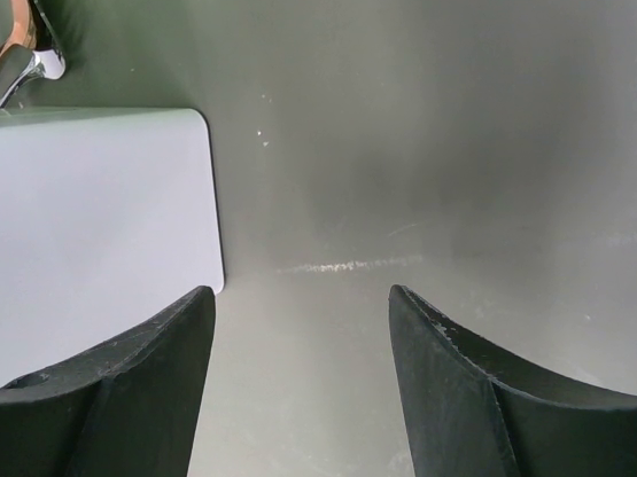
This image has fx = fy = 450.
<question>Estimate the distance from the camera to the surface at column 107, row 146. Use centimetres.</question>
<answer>16</answer>
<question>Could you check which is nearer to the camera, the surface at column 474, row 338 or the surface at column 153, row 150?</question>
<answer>surface at column 474, row 338</answer>
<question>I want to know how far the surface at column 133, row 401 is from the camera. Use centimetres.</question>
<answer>8</answer>
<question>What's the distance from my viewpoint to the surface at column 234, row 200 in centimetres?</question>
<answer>21</answer>
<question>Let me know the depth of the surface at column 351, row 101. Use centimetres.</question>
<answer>16</answer>
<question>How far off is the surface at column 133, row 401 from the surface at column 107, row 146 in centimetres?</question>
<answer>11</answer>
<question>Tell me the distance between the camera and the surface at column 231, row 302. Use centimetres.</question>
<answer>23</answer>
